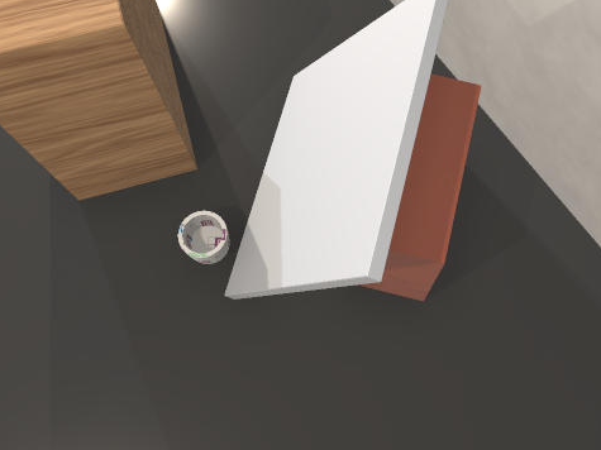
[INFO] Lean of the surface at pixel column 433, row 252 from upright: 89 deg
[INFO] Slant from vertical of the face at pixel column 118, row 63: 0 deg
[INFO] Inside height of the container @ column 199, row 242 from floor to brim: 2.1 centimetres
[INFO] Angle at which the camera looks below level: 73 deg
